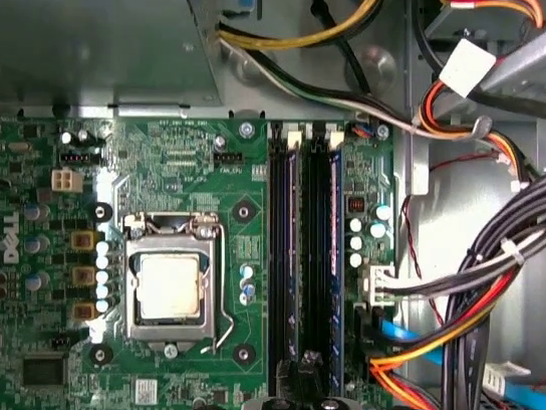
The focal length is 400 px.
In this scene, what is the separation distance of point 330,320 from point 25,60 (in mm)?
174

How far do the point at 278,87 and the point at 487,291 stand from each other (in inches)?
5.73

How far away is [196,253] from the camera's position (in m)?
0.204

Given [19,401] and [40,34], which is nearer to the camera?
[40,34]

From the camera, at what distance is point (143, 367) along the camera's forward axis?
205mm

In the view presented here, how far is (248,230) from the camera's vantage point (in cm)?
21.0

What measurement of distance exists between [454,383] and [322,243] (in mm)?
86

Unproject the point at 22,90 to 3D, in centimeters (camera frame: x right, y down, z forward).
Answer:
(-12.2, -5.5, 19.4)

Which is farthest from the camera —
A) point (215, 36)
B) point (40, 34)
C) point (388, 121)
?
point (388, 121)

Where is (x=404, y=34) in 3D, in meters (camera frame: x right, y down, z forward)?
(0.075, -0.096, 0.228)

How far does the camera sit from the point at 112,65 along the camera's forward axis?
0.164 metres

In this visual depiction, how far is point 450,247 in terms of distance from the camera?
23.1 cm

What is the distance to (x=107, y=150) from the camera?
20.9 centimetres

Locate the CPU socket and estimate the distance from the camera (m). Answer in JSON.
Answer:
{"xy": [170, 280], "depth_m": 0.202}

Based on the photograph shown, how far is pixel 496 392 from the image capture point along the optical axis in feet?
0.570

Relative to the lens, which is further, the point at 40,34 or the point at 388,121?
the point at 388,121

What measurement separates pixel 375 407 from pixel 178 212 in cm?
14.5

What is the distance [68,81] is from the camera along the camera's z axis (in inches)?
7.21
